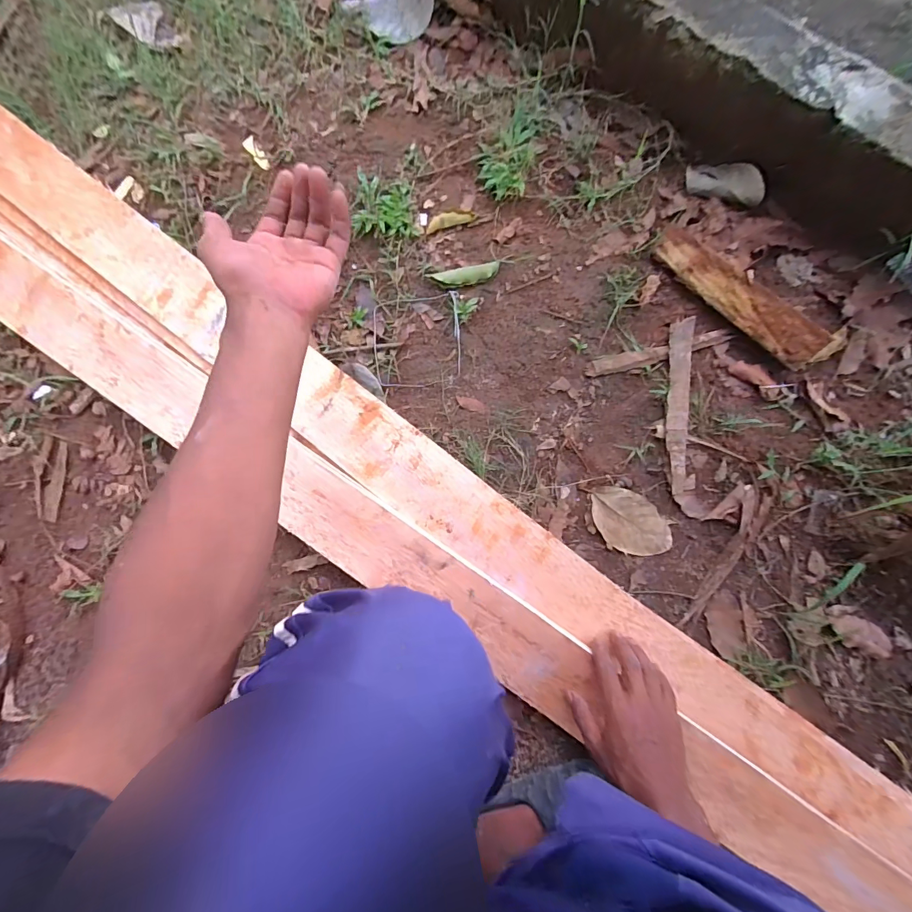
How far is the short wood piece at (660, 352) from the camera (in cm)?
57.1
